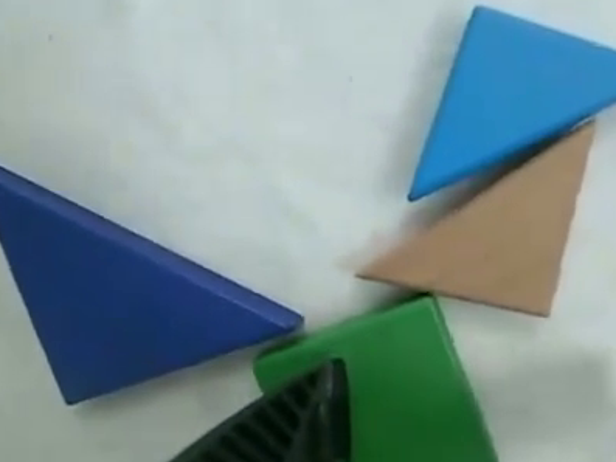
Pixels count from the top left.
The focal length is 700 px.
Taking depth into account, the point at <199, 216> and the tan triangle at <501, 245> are six centimetres apart.
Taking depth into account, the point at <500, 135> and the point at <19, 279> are nine centimetres apart.
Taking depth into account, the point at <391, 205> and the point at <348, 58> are three centimetres apart.
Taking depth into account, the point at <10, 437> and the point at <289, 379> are seven centimetres apart.
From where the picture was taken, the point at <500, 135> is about eleven centimetres away.
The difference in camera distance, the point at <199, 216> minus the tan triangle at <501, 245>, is two centimetres.
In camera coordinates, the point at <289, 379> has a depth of eleven centimetres.
